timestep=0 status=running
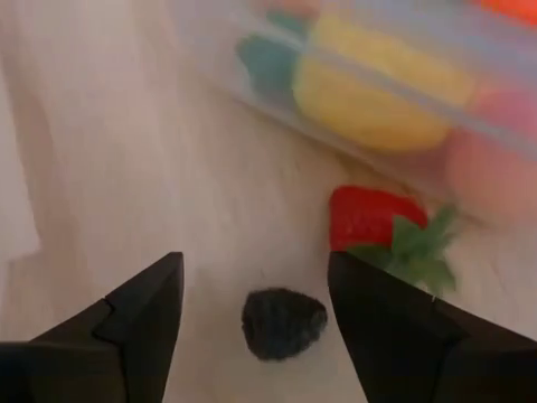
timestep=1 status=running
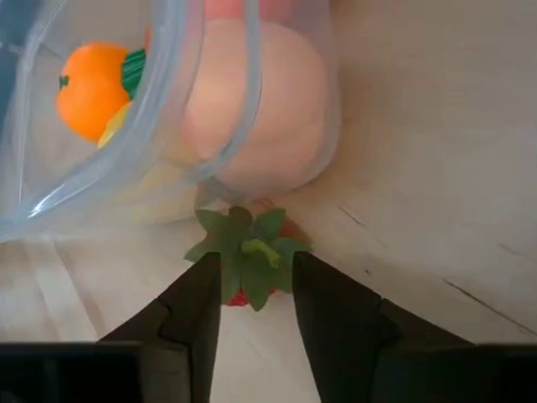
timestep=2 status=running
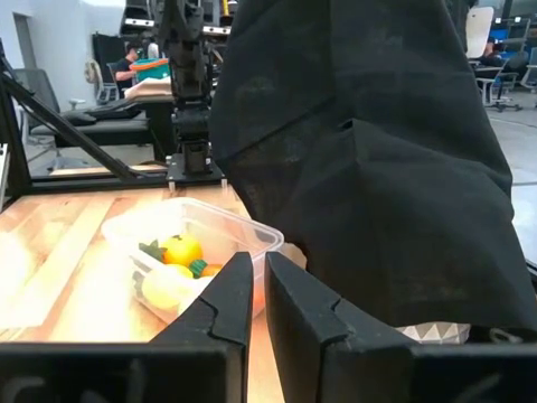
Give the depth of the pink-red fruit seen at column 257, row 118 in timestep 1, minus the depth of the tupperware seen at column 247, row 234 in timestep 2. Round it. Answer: -27 centimetres
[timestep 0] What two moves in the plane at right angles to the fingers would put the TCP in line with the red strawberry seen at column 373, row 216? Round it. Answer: 4 centimetres to the right, then 1 centimetre up
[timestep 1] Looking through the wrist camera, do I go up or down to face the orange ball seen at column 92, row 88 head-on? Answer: Up
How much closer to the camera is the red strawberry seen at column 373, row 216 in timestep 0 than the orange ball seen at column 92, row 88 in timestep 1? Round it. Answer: 4 centimetres
